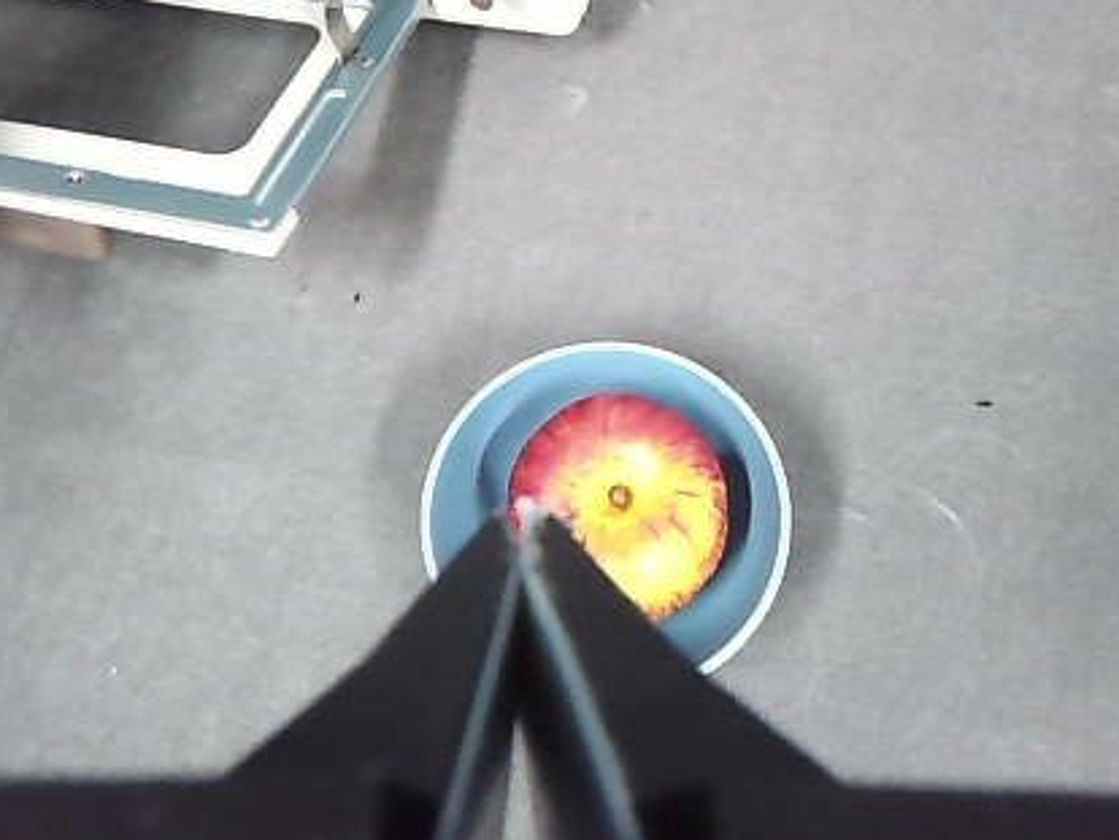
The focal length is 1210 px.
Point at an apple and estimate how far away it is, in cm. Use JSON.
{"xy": [617, 463], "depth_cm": 40.2}
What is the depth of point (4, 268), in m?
0.533
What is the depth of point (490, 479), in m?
0.436
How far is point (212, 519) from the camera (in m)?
0.473
